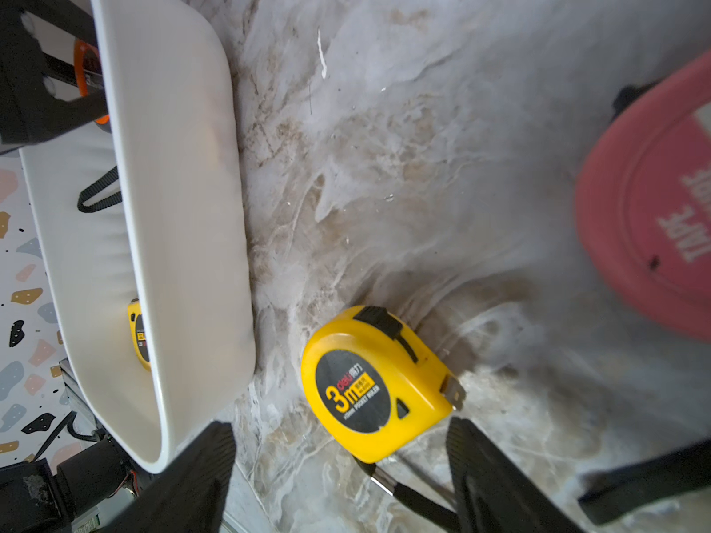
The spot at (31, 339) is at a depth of 52.2 cm.
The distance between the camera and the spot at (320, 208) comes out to 14.5 cm.
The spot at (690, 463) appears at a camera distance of 8.9 cm.
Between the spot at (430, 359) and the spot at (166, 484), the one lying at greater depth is the spot at (430, 359).
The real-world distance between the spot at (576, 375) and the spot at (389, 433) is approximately 6.7 cm.
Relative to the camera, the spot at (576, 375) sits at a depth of 10.1 cm.
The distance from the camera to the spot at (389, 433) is 11.7 cm.
